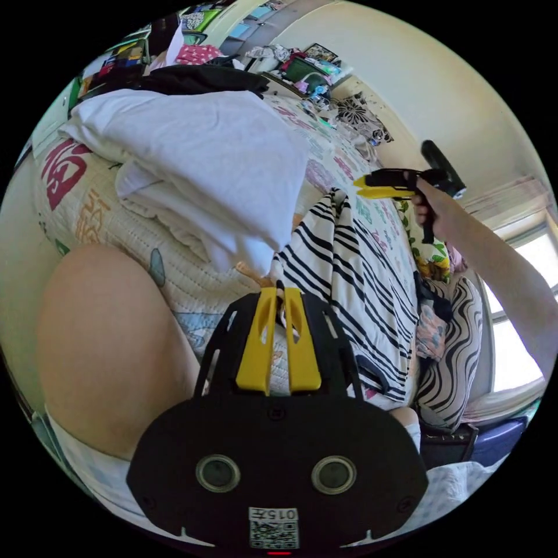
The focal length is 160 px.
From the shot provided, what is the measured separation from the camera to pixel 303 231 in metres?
0.263

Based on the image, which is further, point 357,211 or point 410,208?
point 410,208

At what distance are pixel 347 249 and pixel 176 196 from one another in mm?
282

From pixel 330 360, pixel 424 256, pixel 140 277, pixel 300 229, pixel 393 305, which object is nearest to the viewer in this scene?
pixel 330 360

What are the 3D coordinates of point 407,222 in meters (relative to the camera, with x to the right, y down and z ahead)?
(1.052, -0.517, 1.050)

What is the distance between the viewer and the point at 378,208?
623mm

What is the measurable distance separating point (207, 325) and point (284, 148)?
0.208 metres

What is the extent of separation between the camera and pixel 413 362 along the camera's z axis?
514mm

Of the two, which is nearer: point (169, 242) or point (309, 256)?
point (169, 242)

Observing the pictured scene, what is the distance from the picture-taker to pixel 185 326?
0.498 feet

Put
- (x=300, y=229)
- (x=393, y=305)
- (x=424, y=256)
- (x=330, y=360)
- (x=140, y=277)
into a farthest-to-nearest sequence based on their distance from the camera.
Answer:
(x=424, y=256) → (x=393, y=305) → (x=300, y=229) → (x=140, y=277) → (x=330, y=360)

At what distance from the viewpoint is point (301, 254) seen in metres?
0.254

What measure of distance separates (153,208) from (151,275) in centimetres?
6.7

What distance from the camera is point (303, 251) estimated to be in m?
0.257

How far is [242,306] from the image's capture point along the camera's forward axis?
0.325 feet

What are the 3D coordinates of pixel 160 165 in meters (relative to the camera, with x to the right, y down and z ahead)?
(-0.076, -0.075, 0.068)

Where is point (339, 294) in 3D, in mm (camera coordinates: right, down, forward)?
(95, 15, 254)

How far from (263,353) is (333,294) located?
0.205 metres

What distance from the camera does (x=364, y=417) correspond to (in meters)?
0.042

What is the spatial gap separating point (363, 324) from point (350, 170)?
0.700 metres

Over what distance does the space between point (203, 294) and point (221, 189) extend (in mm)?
112

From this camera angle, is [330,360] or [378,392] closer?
[330,360]

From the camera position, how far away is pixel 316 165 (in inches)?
15.64
